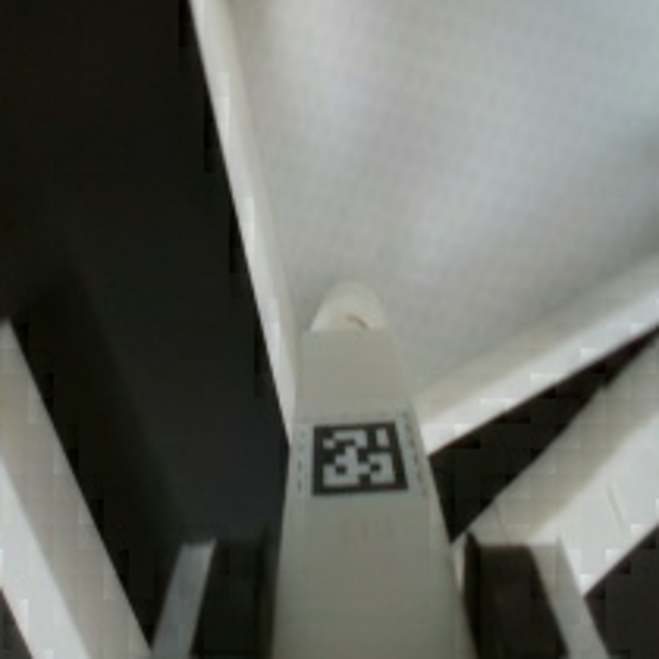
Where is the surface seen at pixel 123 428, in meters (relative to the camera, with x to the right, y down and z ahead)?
(-0.090, 0.024, 0.218)

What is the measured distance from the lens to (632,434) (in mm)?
175

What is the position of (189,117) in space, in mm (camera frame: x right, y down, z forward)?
(-57, -48, 201)

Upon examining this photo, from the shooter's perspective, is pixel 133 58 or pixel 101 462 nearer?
pixel 133 58

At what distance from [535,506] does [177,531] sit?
0.491ft

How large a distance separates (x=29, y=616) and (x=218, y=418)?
84 mm

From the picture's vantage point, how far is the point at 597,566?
0.176 metres

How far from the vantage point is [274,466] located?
21.4cm

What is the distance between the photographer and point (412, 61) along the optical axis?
18.8 cm

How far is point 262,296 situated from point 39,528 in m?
0.106

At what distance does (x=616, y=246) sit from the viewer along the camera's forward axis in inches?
7.36

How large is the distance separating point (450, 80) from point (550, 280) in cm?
5.8

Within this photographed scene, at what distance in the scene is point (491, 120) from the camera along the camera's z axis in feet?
0.614

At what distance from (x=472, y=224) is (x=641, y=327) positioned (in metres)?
0.064

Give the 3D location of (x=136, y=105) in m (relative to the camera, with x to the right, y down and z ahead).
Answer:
(-0.078, -0.051, 0.202)

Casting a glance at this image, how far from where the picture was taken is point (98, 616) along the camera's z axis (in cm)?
21.4

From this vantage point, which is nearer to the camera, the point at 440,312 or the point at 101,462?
the point at 440,312

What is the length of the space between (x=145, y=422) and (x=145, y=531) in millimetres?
29

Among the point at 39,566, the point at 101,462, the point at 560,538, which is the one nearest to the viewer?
the point at 560,538

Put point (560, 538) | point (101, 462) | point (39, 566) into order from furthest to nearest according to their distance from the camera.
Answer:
1. point (101, 462)
2. point (39, 566)
3. point (560, 538)

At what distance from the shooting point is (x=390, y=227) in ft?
0.638

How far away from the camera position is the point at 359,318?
190 mm

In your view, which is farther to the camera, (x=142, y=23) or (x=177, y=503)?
(x=177, y=503)
